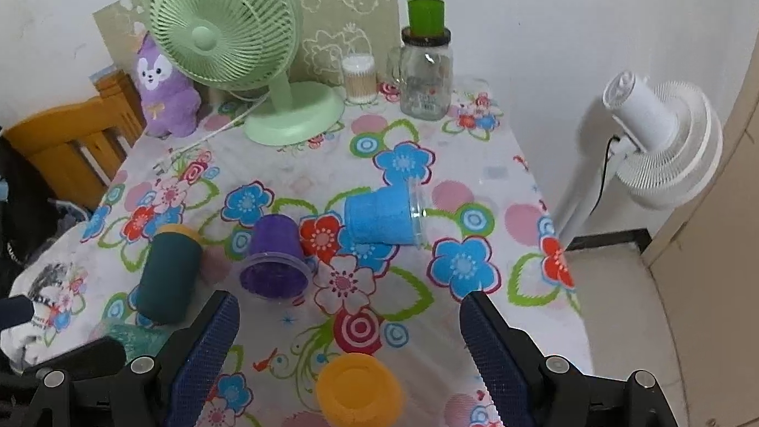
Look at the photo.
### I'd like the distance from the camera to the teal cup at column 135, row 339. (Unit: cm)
26.6 cm

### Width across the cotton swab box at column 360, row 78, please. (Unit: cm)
5.5 cm

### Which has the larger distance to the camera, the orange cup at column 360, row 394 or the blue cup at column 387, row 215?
the blue cup

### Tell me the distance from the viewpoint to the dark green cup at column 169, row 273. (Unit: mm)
327 mm

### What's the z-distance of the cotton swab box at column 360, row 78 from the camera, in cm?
53.0 cm

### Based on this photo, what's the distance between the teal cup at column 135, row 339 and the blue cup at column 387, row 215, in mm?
285 mm

